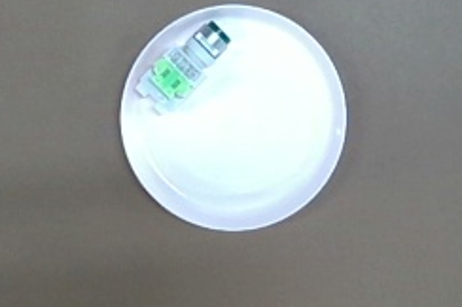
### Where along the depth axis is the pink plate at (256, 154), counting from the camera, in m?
0.615 metres

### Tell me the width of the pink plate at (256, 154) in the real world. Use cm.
18.3 centimetres

